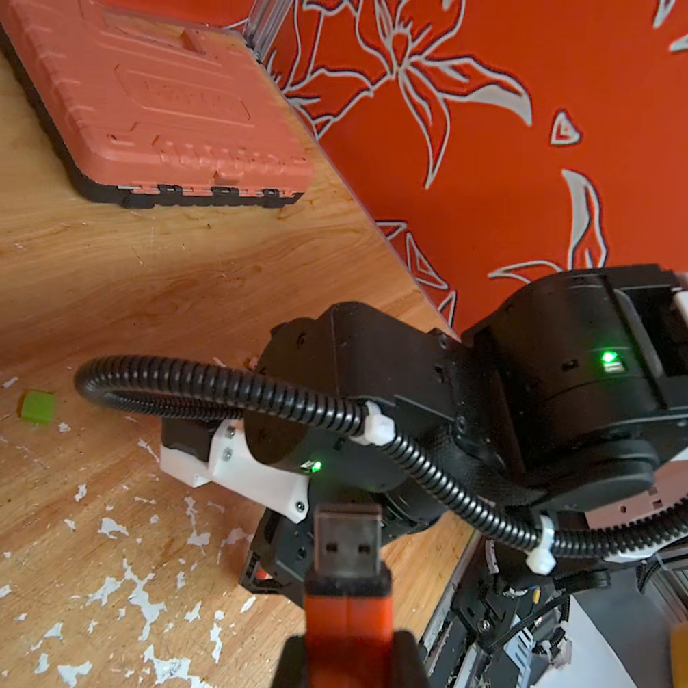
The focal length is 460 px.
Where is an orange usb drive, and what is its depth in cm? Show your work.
Location: (347, 604)
Edges: (306, 634), (392, 634)
Span in the image = 392 - 306 = 86 px
Physical span: about 1.6 cm
Depth = focal length * physical span / span in the image = 460 * 1.6 / 86 = 8.6 cm
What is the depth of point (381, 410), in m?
0.143
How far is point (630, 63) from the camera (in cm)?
54.9
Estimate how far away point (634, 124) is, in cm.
56.9
